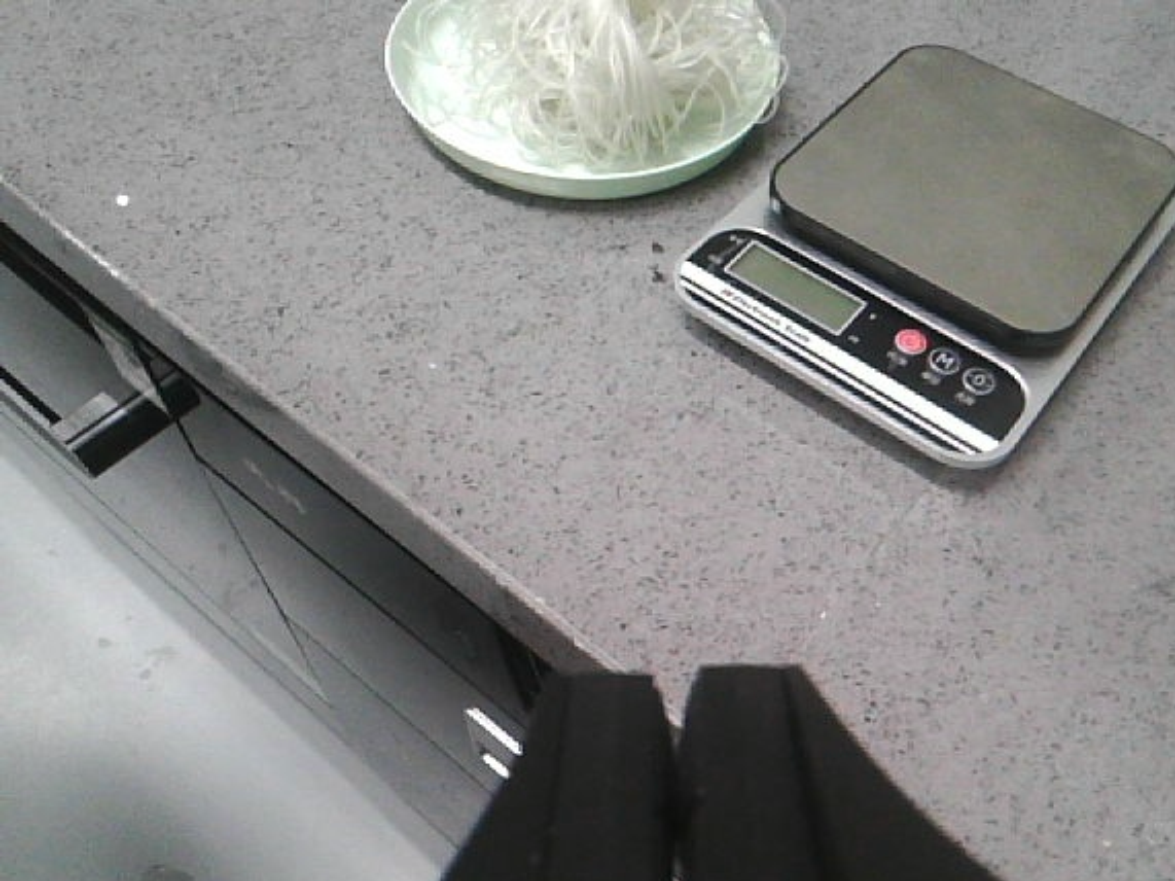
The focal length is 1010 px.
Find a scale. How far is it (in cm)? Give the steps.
Position in the image: (943, 245)
Edges: (804, 140), (1087, 342)
Size in the image = √((1087 − 804)² + (342 − 140)²) = 348 px
Physical size ≈ 14.0 cm
Depth = focal length × physical size / size in the image = 1010 × 14.0 / 348 = 40.6 cm
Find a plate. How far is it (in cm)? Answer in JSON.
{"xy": [478, 143], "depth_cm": 45.5}
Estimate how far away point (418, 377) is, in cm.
38.8
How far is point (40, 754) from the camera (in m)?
1.118
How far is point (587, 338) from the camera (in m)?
0.405
